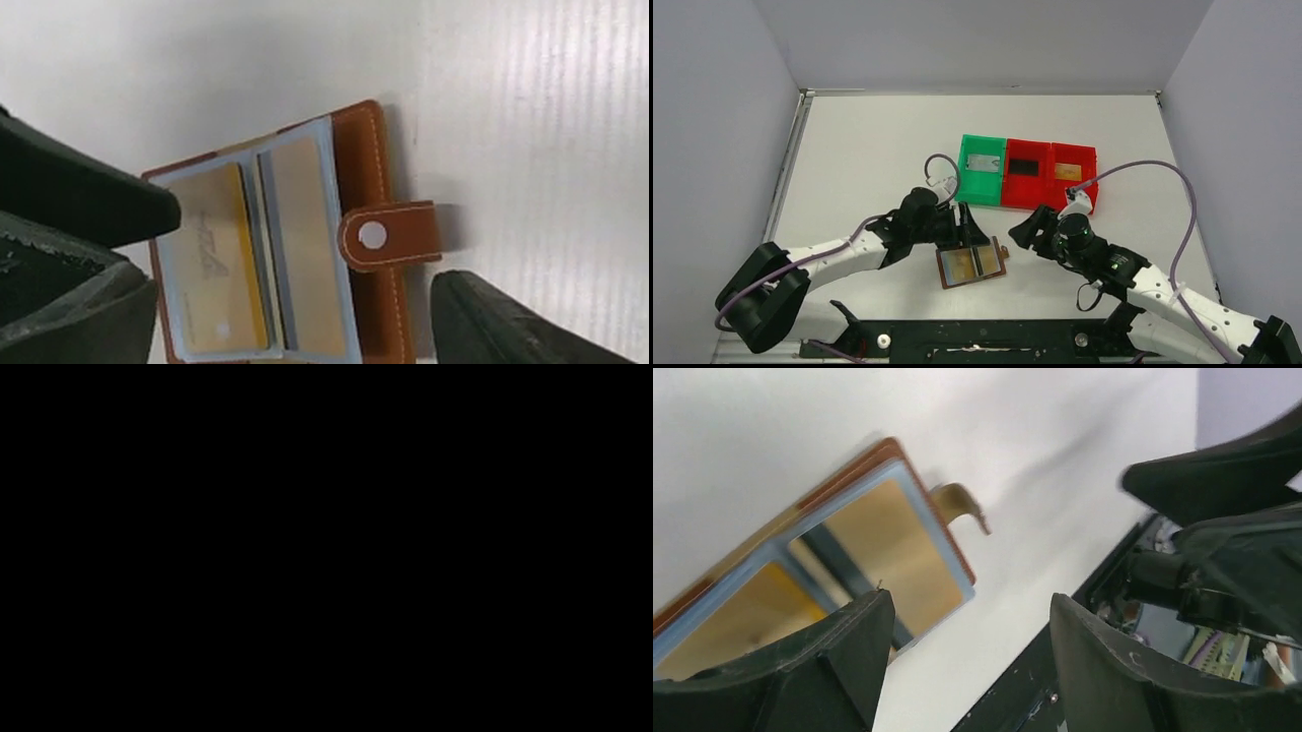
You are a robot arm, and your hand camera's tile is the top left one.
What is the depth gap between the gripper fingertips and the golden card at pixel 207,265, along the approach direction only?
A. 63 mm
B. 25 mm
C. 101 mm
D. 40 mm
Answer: C
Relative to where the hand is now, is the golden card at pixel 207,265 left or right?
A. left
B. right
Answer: A
